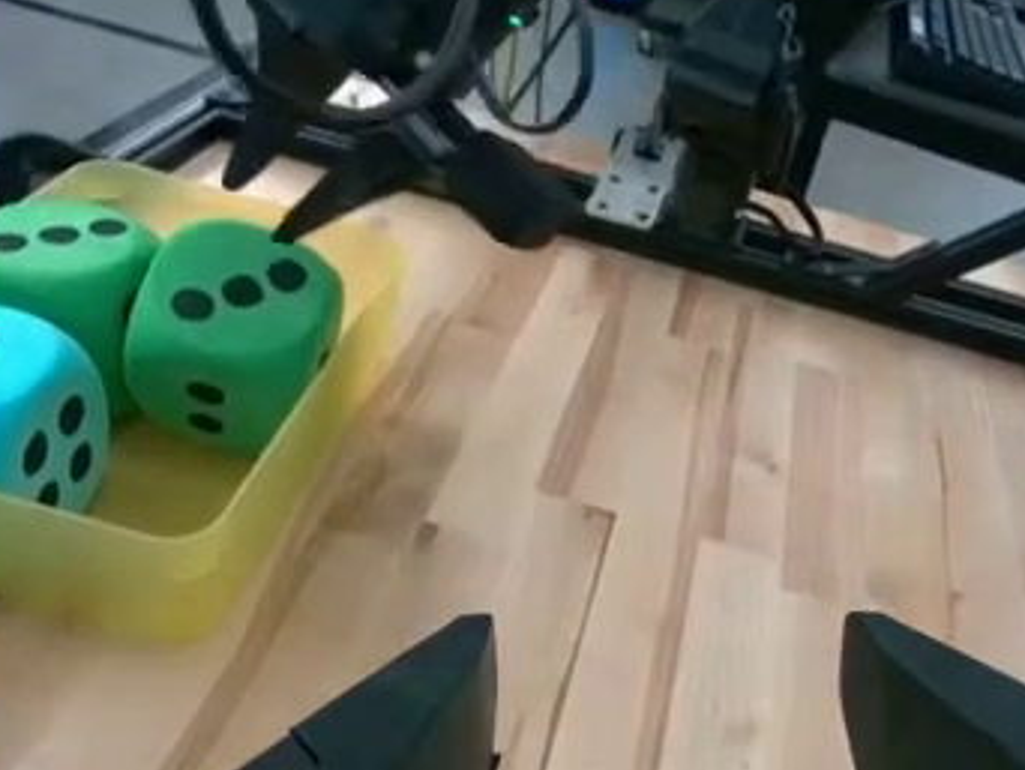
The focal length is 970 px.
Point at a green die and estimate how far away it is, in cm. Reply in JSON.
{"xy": [238, 304], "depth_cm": 42.4}
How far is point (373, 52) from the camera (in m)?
0.344
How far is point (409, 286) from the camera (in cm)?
61.0
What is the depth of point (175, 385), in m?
0.433
